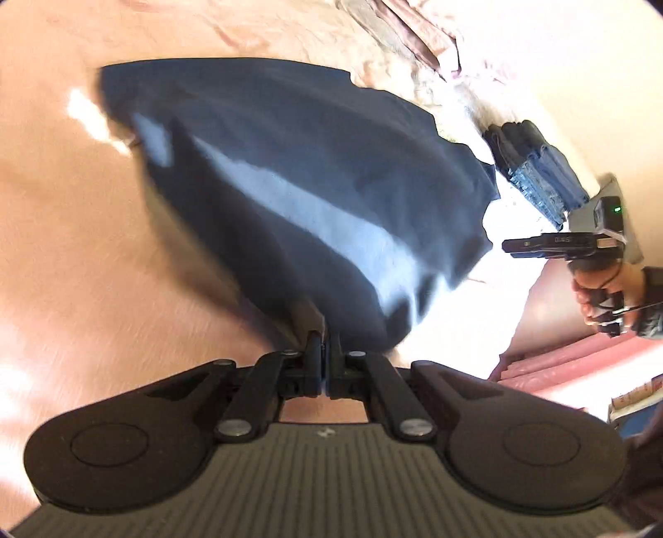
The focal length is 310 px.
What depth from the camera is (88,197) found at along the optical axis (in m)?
0.188

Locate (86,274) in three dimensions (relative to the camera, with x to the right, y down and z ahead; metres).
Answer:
(-0.169, 0.004, 0.169)

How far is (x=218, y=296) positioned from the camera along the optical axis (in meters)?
0.215

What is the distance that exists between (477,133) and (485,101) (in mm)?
270

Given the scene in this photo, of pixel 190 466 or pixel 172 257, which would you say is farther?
pixel 172 257

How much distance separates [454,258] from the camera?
37.6 centimetres

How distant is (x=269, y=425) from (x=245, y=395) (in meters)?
0.013

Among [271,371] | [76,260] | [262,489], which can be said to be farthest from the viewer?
[76,260]

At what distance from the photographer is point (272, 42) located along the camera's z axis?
0.429m

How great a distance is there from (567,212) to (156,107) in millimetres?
1002

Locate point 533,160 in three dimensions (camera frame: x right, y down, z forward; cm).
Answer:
(52.7, -27.7, 63.9)

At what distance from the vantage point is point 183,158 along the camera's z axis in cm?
23.5

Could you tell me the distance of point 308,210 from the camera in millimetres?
279

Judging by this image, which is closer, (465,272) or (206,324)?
(206,324)

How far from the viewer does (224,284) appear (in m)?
0.222

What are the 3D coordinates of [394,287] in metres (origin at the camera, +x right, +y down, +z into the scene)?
(0.065, 0.020, 0.302)

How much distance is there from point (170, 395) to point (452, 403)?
0.075 meters

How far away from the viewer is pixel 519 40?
99.6 centimetres

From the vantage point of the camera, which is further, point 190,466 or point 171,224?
point 171,224

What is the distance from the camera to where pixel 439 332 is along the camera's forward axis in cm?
32.0

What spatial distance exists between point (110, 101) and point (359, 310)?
0.333m

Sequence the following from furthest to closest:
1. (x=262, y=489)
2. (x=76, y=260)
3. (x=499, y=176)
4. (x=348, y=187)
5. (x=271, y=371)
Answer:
1. (x=499, y=176)
2. (x=348, y=187)
3. (x=76, y=260)
4. (x=271, y=371)
5. (x=262, y=489)

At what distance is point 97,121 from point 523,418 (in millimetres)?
363
